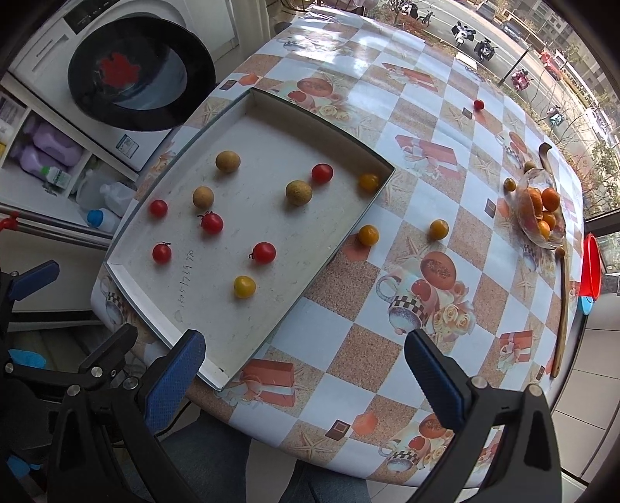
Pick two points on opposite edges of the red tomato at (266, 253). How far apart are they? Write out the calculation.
Physical size ≈ 2.2 cm
Edges: (254, 247), (274, 258)
Size in pixels = √((274 - 254)² + (258 - 247)²) = 23 px
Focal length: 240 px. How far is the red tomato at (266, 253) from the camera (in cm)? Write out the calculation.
Depth = focal length · physical size / size in pixels = 240 · 2.2 / 23 = 23.0 cm
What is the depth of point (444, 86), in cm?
27.4
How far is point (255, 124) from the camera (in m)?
0.264
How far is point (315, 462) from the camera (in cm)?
21.7
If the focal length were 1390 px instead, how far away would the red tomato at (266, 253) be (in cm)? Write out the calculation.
Depth = focal length · physical size / size in pixels = 1390 · 2.2 / 23 = 133.0 cm
